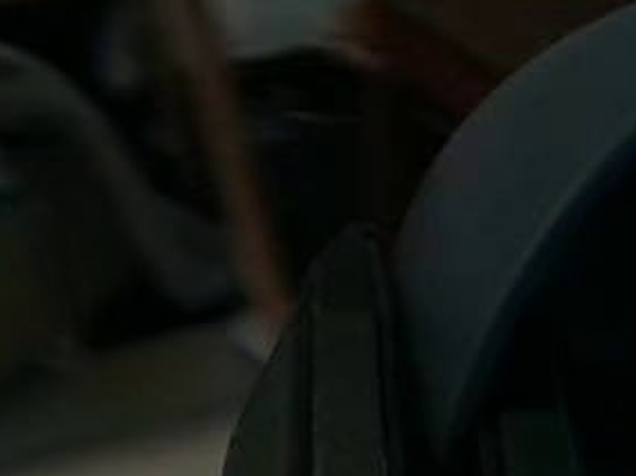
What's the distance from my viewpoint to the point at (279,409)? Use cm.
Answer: Its depth is about 8.0 cm.
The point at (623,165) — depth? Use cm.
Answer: I'd estimate 6.8 cm.
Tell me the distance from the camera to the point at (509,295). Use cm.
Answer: Roughly 7.0 cm.
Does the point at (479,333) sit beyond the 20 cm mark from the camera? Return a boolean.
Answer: false
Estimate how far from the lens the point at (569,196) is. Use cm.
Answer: 7.0 cm, roughly.
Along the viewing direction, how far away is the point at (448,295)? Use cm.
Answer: The camera is 7.8 cm from the point at (448,295).
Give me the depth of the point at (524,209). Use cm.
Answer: The camera is 7.4 cm from the point at (524,209).
